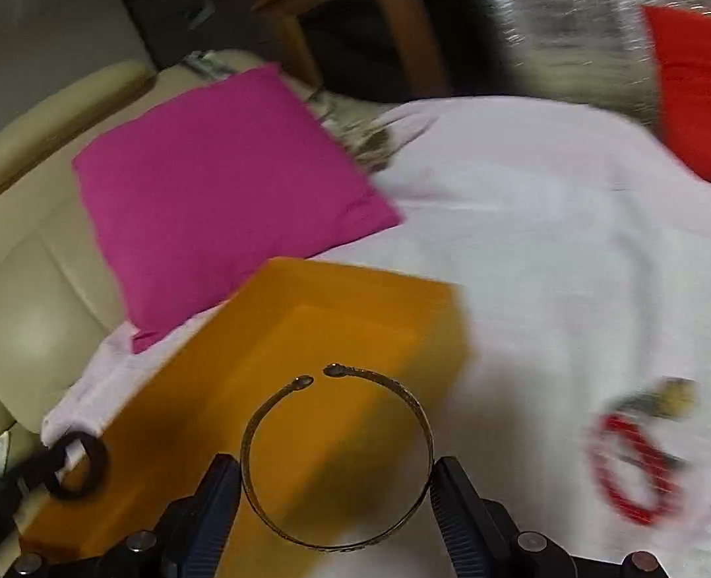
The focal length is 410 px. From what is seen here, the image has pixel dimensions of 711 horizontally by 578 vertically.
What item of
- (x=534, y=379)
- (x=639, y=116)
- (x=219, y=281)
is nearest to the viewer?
(x=534, y=379)

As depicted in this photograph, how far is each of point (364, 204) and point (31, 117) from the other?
69.2cm

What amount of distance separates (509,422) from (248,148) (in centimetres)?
45.4

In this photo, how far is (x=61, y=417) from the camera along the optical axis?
0.448m

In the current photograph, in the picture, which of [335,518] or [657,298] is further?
[657,298]

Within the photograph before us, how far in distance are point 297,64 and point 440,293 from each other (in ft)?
3.141

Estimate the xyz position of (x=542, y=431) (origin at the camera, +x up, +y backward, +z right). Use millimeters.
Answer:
(-83, -218, 116)

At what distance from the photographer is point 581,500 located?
6.82 inches

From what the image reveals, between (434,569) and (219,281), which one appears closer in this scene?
(434,569)

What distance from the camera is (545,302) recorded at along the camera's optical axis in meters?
0.307

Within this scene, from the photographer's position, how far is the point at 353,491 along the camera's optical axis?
0.644 ft

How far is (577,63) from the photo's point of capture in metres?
0.723

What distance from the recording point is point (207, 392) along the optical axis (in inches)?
13.35

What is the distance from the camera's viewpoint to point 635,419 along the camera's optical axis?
0.196 metres

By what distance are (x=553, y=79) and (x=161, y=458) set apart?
103.8 centimetres

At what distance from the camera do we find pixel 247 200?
0.483 meters

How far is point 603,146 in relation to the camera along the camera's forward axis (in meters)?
0.428

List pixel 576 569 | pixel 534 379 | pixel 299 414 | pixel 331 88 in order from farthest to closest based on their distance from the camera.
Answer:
pixel 331 88 > pixel 299 414 > pixel 534 379 > pixel 576 569

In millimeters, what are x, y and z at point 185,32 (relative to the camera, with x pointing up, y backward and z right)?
(3024, -3655, -1830)

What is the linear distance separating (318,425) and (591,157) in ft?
1.467

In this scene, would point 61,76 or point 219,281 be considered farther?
point 61,76

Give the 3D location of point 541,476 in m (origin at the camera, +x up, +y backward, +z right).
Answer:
(-0.101, -0.195, 0.108)

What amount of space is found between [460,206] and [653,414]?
0.385 m
